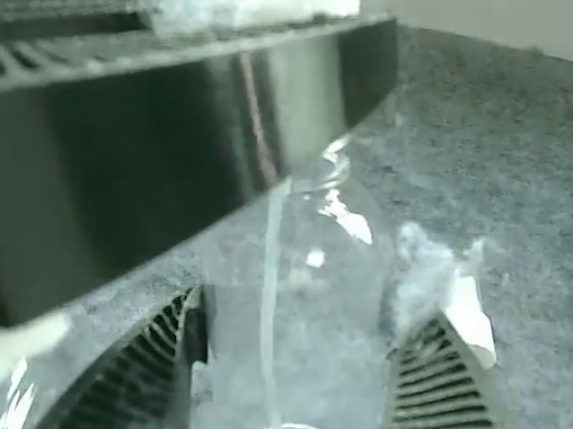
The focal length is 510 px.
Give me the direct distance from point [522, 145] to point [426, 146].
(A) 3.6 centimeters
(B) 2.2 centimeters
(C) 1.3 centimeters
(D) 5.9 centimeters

(D)

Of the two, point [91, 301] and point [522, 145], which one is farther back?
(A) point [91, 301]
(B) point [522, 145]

(B)

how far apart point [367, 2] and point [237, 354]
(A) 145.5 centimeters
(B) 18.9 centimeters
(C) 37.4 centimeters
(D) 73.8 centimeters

(C)

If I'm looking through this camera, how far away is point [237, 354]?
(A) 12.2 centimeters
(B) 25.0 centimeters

(A)

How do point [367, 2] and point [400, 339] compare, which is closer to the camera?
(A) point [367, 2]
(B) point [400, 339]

(B)

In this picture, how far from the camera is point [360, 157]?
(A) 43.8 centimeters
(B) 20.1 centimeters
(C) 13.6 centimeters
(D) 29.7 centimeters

(D)

